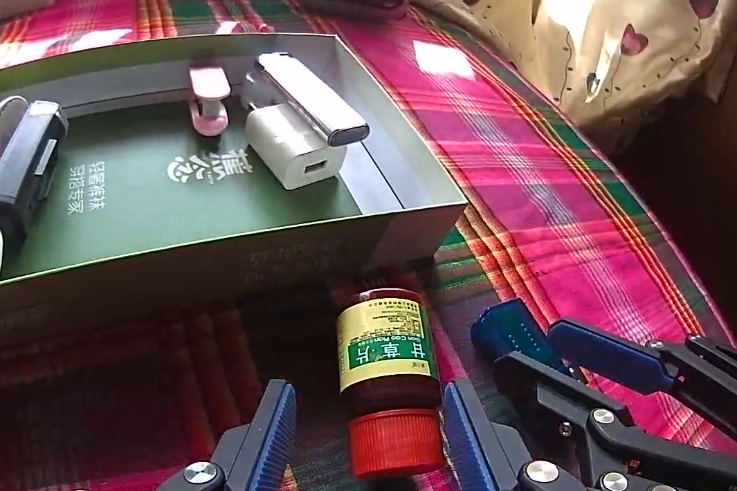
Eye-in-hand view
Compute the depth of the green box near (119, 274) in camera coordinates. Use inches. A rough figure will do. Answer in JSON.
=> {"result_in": 4}
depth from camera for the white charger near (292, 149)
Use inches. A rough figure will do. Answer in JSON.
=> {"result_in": 7}
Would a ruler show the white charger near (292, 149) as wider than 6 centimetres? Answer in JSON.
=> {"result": false}
